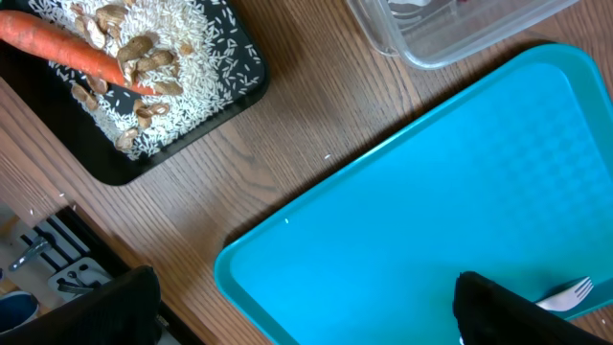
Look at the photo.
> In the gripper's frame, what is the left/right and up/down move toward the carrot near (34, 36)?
left 0.218 meters / up 0.062 meters
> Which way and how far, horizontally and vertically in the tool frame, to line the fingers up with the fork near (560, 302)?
right 0.288 meters / down 0.213 meters
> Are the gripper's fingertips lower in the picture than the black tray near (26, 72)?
yes
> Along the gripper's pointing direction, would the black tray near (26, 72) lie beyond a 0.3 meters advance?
no
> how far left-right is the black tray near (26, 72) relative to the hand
left 0.249 meters
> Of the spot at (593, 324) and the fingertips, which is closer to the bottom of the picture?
the spot at (593, 324)
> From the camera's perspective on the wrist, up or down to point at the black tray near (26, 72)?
up
